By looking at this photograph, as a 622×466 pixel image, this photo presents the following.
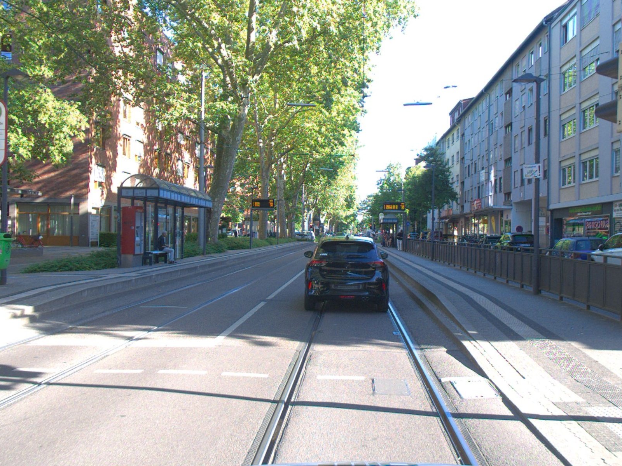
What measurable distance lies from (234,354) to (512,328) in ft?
13.1

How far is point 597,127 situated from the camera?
33.1 m

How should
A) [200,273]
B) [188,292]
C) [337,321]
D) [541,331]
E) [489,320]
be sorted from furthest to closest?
[200,273], [188,292], [337,321], [489,320], [541,331]

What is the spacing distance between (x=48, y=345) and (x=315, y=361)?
3.77 metres

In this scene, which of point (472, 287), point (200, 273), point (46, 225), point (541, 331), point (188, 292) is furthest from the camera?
point (46, 225)

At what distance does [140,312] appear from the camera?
1222 centimetres

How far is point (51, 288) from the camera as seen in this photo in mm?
13189

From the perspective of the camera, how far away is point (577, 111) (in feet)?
117

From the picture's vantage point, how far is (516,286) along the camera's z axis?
49.2 ft

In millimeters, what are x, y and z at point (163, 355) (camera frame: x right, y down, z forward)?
(-1814, 1440, 7798)

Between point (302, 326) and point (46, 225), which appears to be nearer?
point (302, 326)

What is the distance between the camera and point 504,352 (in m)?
7.65

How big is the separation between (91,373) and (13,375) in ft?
2.74

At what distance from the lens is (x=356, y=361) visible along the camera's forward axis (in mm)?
7472

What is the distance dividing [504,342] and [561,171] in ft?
110

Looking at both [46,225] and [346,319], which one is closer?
[346,319]

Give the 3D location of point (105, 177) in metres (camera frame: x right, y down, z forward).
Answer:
(-16.15, -4.15, 50.09)

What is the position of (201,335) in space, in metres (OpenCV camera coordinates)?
(-1.59, 1.43, 9.22)

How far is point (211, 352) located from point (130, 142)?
167ft

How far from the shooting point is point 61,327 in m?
10.1

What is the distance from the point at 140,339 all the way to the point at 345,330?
3099mm

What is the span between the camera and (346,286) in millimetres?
11635

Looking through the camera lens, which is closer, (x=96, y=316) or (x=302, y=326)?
(x=302, y=326)
